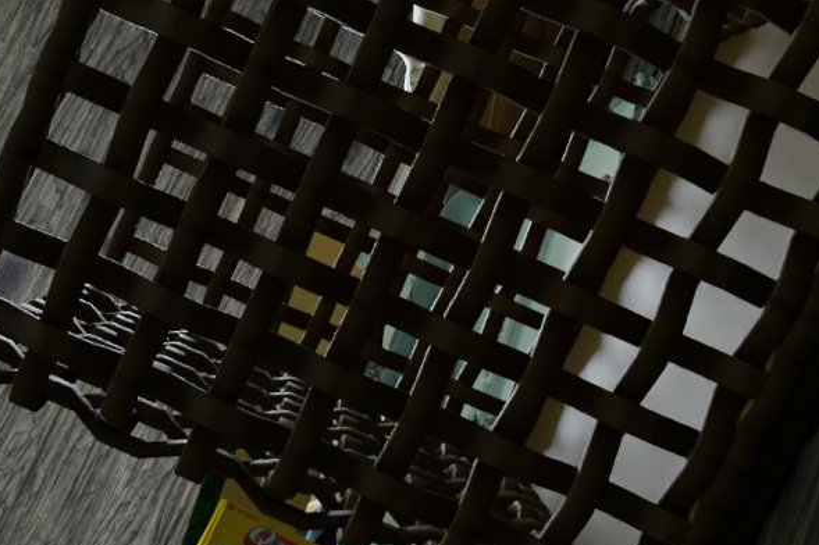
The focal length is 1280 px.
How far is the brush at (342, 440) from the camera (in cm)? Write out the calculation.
Opposite edges: (356, 411), (324, 505)
Actual size across the line of sight ≈ 10.2 cm
Apparent size = √((356 − 324)² + (505 − 411)²) = 99 px
Depth = focal length × actual size ÷ apparent size = 1280 × 10.2 ÷ 99 = 131.9 cm
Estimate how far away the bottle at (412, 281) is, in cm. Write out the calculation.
Opposite edges: (451, 202), (385, 347)
Actual size across the line of sight ≈ 12.6 cm
Apparent size = √((451 − 385)² + (347 − 202)²) = 159 px
Depth = focal length × actual size ÷ apparent size = 1280 × 12.6 ÷ 159 = 101.4 cm
